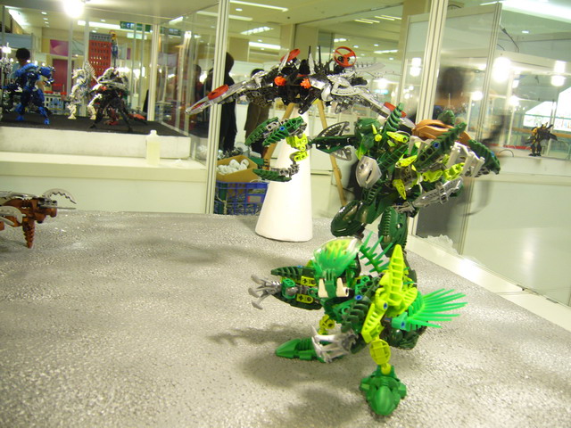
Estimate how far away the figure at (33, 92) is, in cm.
242.0
